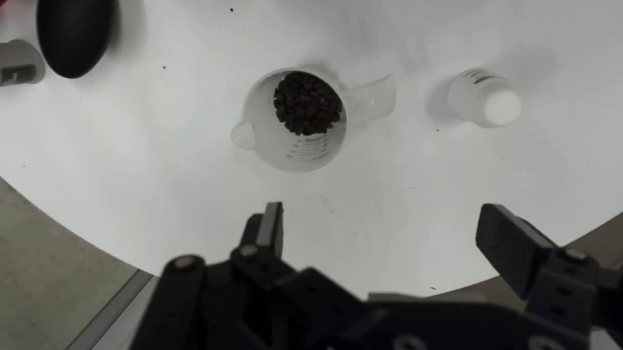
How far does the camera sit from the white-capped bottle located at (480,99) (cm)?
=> About 26.5 centimetres
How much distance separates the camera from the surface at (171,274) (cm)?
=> About 10.4 centimetres
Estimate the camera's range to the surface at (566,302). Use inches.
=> About 3.5 inches
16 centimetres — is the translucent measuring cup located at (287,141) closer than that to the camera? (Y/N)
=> N
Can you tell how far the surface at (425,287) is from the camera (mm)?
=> About 406 millimetres
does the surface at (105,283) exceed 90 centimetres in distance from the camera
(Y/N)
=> Y
